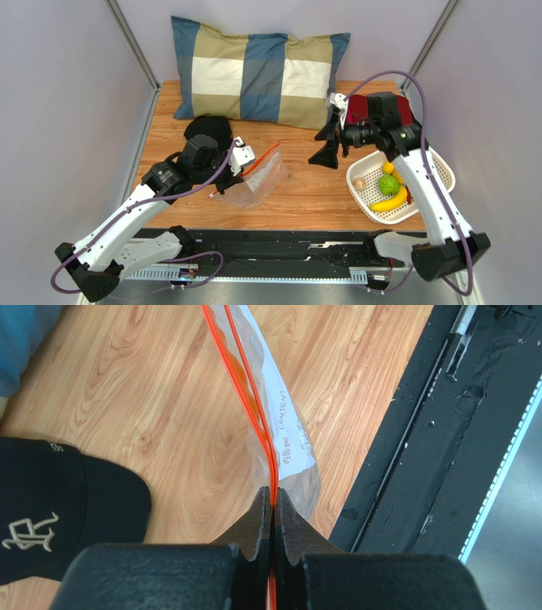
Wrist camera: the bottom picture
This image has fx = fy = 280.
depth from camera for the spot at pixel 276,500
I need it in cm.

Approx. 12.0 cm.

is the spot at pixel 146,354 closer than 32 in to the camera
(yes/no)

Yes.

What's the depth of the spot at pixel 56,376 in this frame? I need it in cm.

Approx. 37.6 cm.

